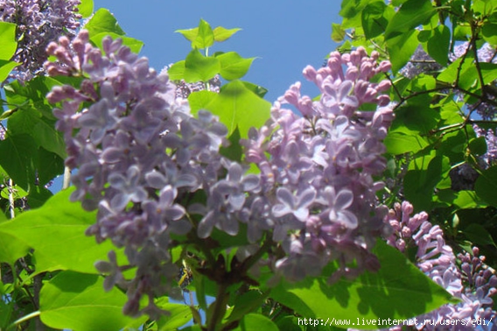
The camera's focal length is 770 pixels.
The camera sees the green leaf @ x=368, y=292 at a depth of 33 centimetres.
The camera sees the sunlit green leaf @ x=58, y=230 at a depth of 33 centimetres.
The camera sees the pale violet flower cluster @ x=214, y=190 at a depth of 29 centimetres.
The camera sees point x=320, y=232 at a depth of 30 centimetres.
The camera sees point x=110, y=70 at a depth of 31 centimetres.
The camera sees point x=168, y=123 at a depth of 31 centimetres.
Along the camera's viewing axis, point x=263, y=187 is 30 centimetres out.
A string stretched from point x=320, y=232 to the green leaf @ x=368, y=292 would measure 5 centimetres.
